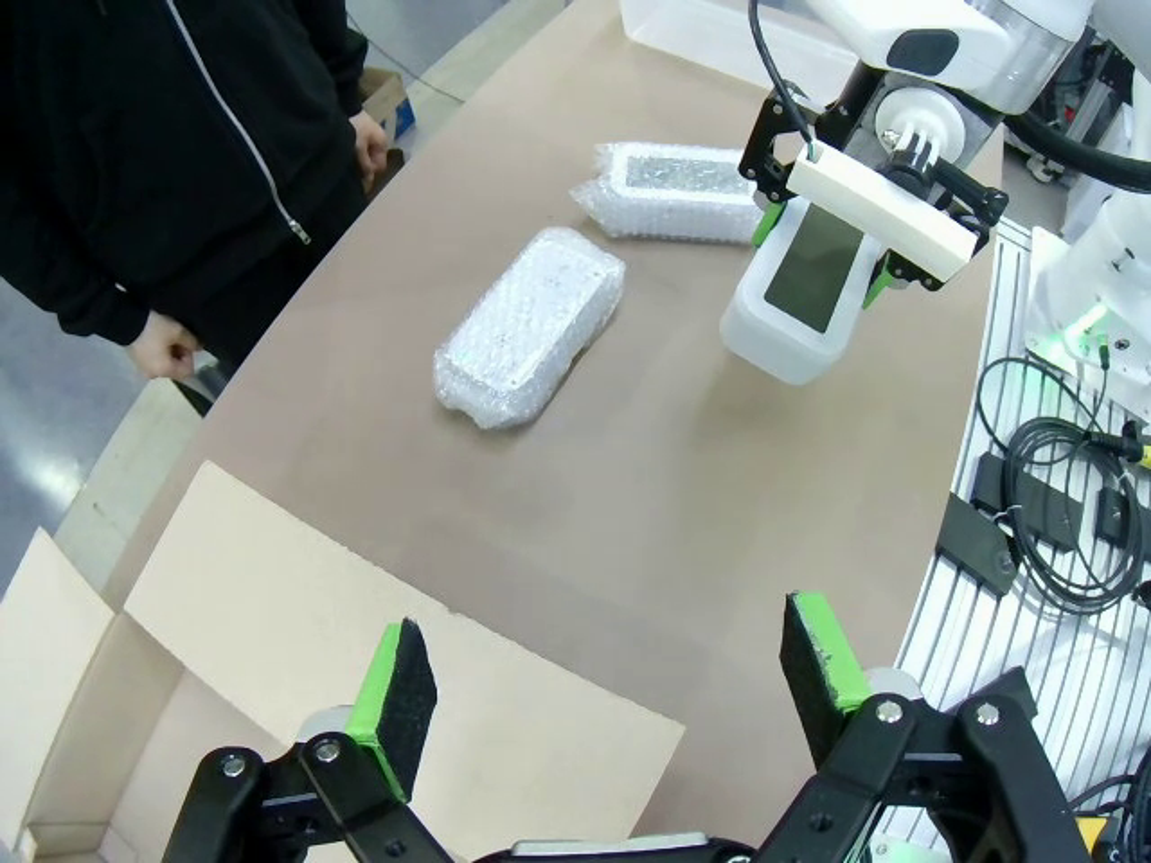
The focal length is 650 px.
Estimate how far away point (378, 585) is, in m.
0.351
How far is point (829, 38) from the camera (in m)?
0.636
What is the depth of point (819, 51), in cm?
55.7
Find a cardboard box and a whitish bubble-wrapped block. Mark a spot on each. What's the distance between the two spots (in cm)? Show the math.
Cardboard box: pixel (249, 624), depth: about 34.4 cm
Whitish bubble-wrapped block: pixel (500, 367), depth: about 46.9 cm
Offset in the image plane: about 21.5 cm
Depth offset = 46.9 - 34.4 = 12.5 cm
Total distance = sqrt(offset in the image plane^2 + depth offset^2) = sqrt(21.5^2 + 12.5^2) = 24.9 cm
